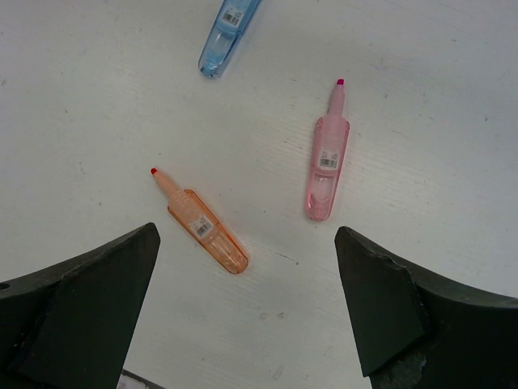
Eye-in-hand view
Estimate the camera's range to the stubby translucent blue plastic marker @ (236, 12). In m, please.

0.257 meters

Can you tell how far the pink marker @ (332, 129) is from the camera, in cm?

25.3 centimeters

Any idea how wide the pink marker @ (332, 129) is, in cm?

2.5 centimeters

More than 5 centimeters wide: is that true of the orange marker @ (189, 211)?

no

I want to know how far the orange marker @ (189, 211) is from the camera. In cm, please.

26.6 centimeters

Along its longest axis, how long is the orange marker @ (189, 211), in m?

0.117 meters

